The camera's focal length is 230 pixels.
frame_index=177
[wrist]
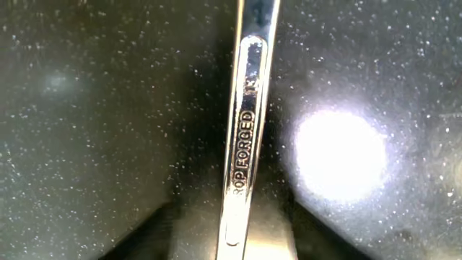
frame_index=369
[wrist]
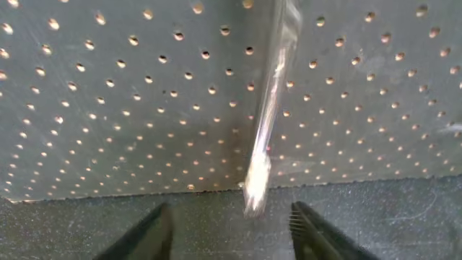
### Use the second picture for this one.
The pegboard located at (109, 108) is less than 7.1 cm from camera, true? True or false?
false

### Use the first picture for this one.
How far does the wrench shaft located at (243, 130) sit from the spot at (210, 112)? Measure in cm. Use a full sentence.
Between the spot at (210, 112) and the wrench shaft located at (243, 130), the distance is 1.5 cm.

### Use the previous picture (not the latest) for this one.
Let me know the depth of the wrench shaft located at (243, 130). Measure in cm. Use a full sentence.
The estimated depth of the wrench shaft located at (243, 130) from the camera is 9.0 cm.

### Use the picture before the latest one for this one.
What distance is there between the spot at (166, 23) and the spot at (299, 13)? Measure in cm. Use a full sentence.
The spot at (166, 23) and the spot at (299, 13) are 4.6 cm apart.

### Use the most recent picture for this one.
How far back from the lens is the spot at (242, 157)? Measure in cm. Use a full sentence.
The distance from the camera to the spot at (242, 157) is 21.1 cm.

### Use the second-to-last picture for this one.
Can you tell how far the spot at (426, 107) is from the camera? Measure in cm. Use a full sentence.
The distance between the lens and the spot at (426, 107) is 8.5 cm.

